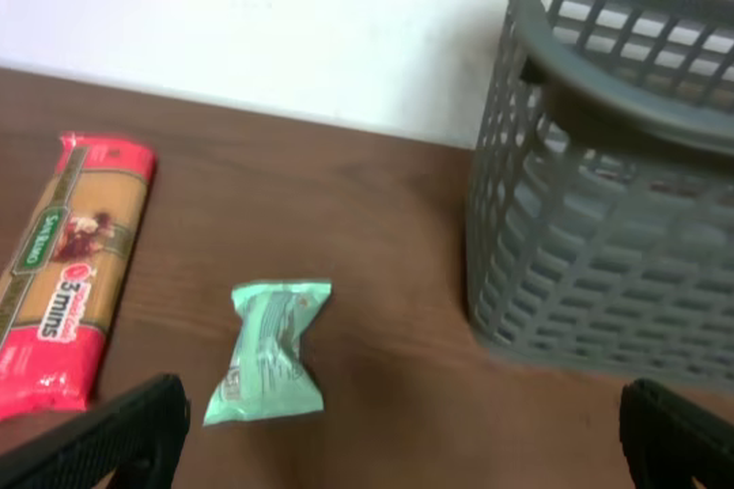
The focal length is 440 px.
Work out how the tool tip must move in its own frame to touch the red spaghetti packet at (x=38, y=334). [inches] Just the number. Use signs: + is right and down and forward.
[-10.4, 4.9, 7.2]
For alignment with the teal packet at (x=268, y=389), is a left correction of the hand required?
Yes
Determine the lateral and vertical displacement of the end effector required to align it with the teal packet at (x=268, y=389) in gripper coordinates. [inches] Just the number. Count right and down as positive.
[-3.8, 6.2]
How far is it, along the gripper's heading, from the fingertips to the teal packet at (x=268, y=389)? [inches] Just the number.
6.5
